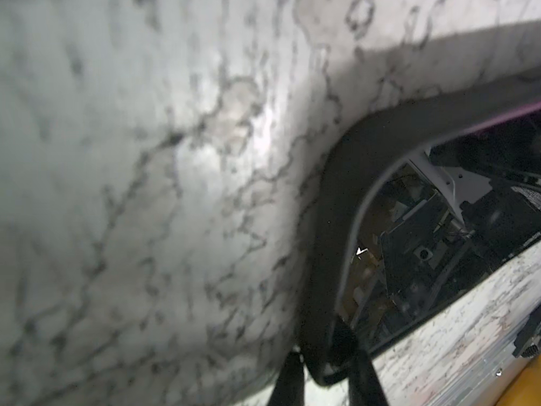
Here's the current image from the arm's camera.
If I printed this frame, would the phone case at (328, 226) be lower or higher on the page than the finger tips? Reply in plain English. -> In the frame, the phone case at (328, 226) appears higher than the finger tips.
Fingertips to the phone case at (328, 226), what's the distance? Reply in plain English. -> The gap from the gripper tips to the phone case at (328, 226) is around 1.9 in.
